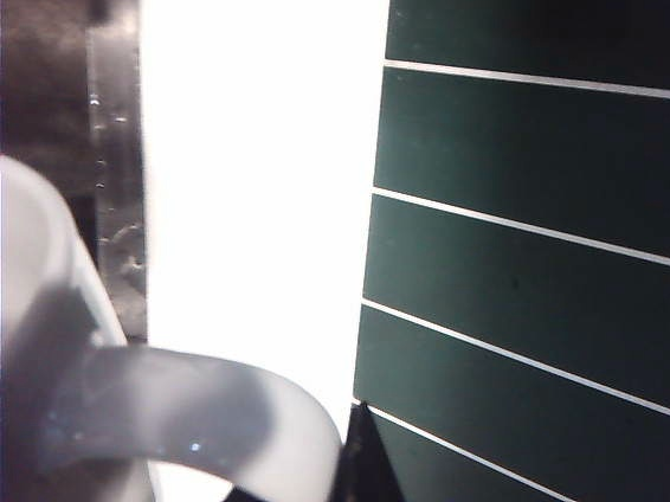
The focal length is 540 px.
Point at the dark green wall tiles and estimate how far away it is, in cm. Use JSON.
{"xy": [568, 265], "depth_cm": 28.5}
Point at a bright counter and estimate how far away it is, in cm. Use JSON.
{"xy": [261, 171], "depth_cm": 32.9}
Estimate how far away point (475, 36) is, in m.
0.29
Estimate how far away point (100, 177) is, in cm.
23.2
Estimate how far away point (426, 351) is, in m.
0.34
